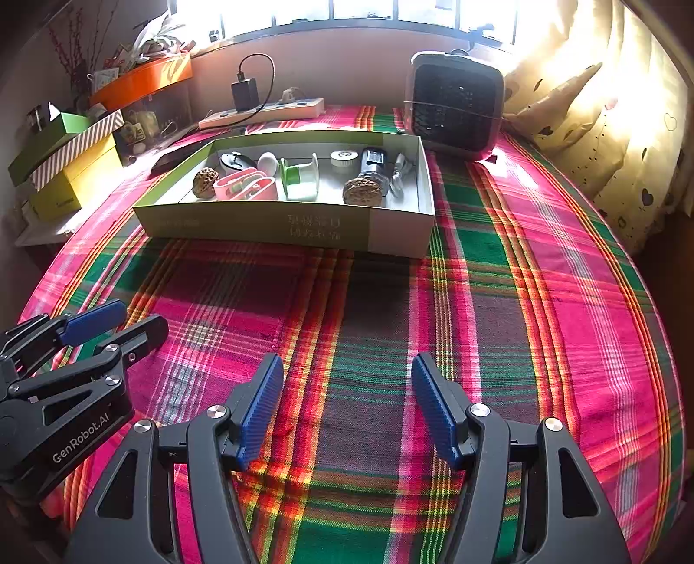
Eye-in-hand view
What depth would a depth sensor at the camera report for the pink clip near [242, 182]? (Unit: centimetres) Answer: approx. 21.4 cm
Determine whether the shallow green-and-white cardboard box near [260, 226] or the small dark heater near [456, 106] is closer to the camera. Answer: the shallow green-and-white cardboard box
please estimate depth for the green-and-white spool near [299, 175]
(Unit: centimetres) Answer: approx. 20.4 cm
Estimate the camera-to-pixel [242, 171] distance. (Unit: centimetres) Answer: approx. 22.4 cm
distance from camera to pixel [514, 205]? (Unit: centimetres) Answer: approx. 21.7 cm
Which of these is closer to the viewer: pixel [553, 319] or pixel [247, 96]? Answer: pixel [553, 319]
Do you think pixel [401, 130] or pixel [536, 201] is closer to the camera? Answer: pixel [536, 201]
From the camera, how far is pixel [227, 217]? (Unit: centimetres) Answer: approx. 16.4 cm
